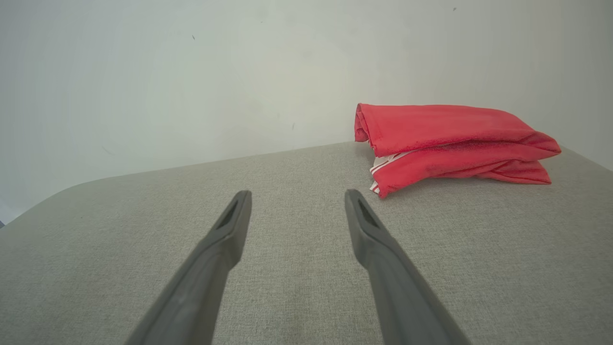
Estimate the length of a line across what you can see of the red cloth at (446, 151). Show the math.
Real span ≈ 19.1 cm
Endpoints: (374, 150), (557, 154)
Span in pixels = √((557 - 374)² + (154 - 150)²) = 183 px
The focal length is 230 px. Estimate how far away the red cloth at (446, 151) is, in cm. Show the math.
Depth = focal length × real span / span in pixels = 230 × 19.1 / 183 = 24.0 cm
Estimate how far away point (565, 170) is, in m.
0.265
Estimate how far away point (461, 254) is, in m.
0.192
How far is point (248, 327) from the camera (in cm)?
17.3
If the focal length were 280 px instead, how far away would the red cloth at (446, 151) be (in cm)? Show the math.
Depth = focal length × real span / span in pixels = 280 × 19.1 / 183 = 29.2 cm
